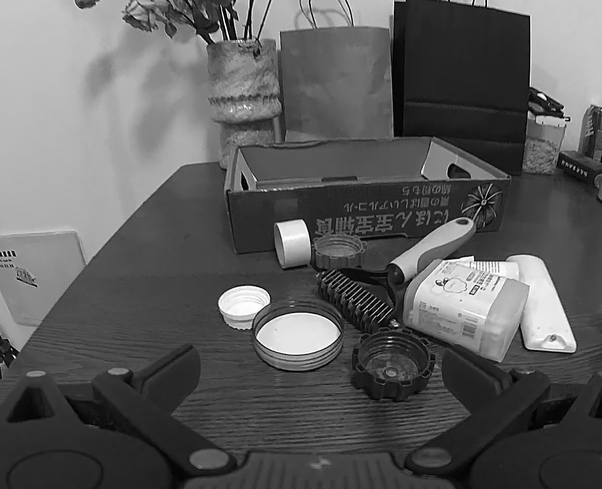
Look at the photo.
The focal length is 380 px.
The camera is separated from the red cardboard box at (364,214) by 397 mm.
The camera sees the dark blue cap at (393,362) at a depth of 238 mm.
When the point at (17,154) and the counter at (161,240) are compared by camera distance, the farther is the point at (17,154).
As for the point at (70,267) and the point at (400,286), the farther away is the point at (70,267).
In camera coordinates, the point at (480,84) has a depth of 591 mm.
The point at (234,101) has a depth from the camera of 612 mm.
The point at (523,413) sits 70 mm from the camera.
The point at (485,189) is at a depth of 400 mm.
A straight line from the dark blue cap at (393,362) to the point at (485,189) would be 264 mm long.
